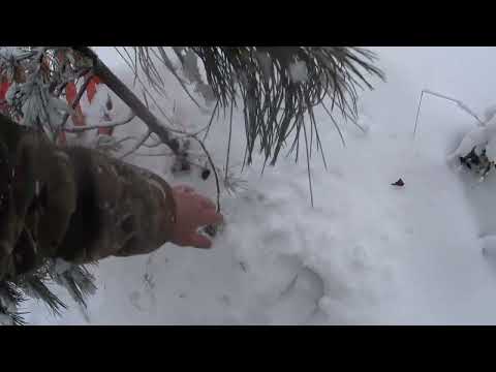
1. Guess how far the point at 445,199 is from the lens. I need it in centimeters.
105.1
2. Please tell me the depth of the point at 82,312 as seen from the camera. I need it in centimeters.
114.7
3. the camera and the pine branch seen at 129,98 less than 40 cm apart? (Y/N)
N
